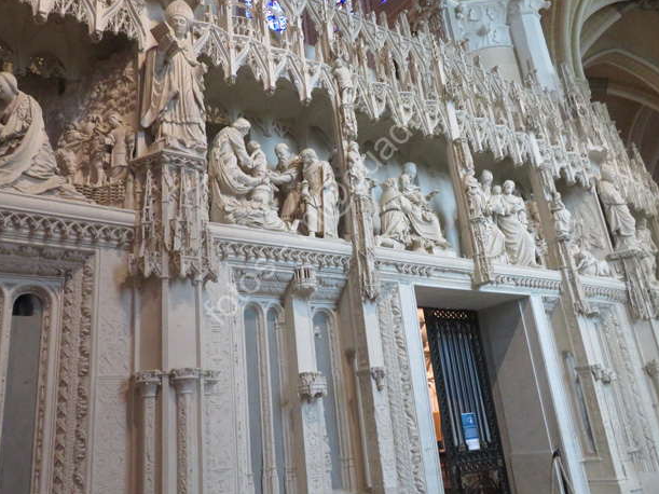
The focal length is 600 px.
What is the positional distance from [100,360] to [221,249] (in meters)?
1.68

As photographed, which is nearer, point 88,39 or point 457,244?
point 88,39

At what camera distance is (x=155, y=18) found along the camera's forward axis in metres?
6.75

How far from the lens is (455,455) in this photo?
884cm

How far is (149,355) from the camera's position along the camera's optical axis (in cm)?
543

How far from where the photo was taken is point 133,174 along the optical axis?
6.04 m

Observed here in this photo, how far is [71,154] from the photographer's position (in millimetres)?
6305

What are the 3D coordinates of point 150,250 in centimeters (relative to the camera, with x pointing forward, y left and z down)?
(559, 167, 3)

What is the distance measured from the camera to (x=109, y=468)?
5091 millimetres

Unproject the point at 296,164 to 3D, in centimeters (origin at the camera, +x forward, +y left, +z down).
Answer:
(776, 43, -107)

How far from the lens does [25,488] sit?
16.4 ft

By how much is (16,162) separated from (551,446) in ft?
25.2

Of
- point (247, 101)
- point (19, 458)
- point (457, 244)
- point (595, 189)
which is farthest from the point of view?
point (595, 189)

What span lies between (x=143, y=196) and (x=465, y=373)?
19.2 ft

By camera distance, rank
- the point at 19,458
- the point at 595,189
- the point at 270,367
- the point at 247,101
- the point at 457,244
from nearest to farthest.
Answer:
the point at 19,458 → the point at 270,367 → the point at 247,101 → the point at 457,244 → the point at 595,189

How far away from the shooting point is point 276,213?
280 inches

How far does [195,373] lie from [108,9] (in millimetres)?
3978

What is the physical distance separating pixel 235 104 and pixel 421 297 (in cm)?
372

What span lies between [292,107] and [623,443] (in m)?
7.23

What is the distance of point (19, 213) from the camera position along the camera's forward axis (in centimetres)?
518

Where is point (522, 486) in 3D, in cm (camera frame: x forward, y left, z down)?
(892, -280, 348)

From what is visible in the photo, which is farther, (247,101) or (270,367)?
(247,101)

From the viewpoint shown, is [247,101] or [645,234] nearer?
[247,101]
